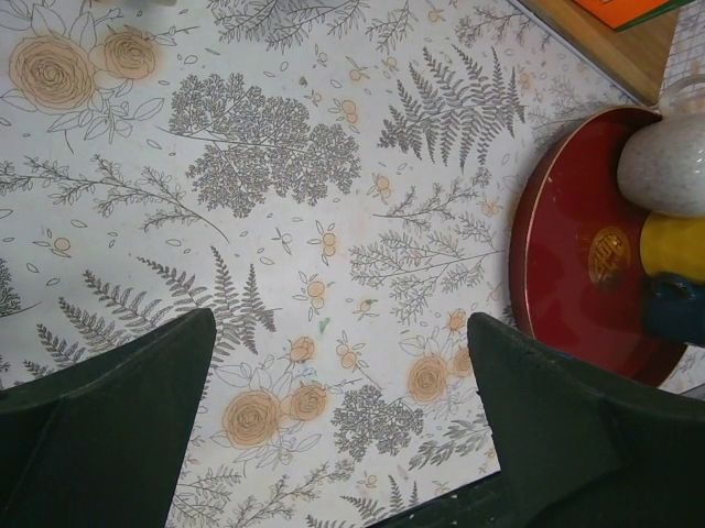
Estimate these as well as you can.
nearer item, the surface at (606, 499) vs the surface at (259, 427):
The surface at (606, 499).
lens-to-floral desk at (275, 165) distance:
0.289m.
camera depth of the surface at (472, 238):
0.368m.
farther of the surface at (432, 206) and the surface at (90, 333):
The surface at (432, 206).
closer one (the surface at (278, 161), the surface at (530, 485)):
The surface at (530, 485).
